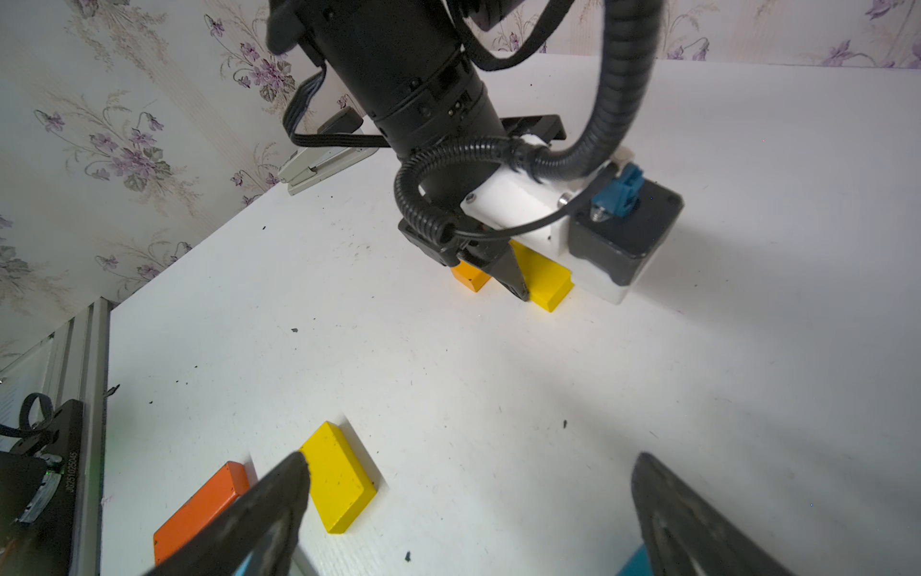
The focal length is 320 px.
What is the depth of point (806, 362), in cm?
17.8
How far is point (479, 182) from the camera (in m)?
0.18
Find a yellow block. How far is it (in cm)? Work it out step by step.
Location: (343, 490)
Edges: (309, 439), (355, 518)
Size in pixels = √((355 - 309)² + (518 - 439)²) = 91 px
True size ≈ 6.0 cm
Distance from the camera = focal length · true size / size in pixels = 320 · 6.0 / 91 = 21.1 cm
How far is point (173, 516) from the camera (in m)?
0.23
